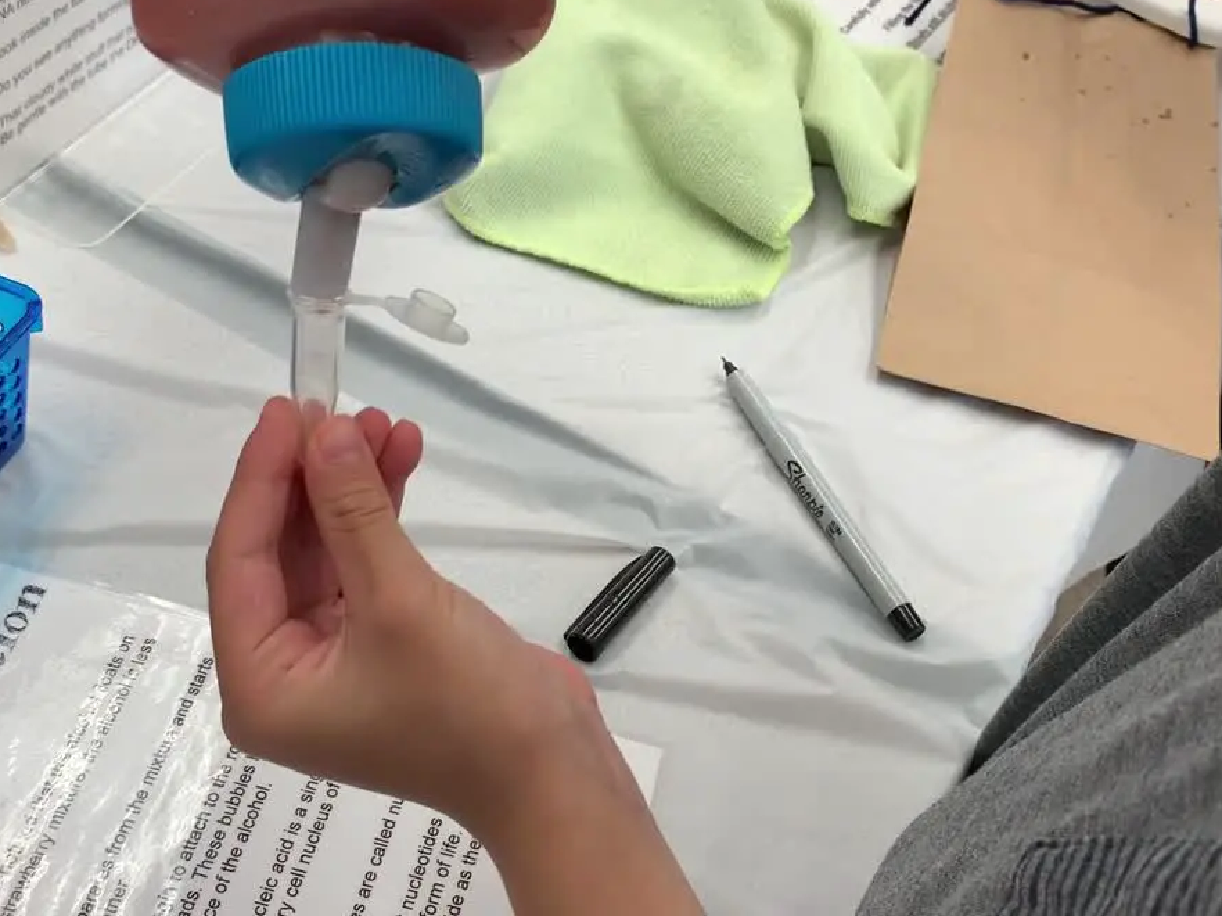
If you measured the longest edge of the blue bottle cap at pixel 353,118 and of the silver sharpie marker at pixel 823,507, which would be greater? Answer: the silver sharpie marker
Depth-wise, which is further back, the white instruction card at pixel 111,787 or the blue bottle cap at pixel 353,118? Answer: the white instruction card
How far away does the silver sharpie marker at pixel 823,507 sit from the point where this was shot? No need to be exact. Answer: 623 mm
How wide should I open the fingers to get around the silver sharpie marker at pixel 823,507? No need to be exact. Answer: 10 mm
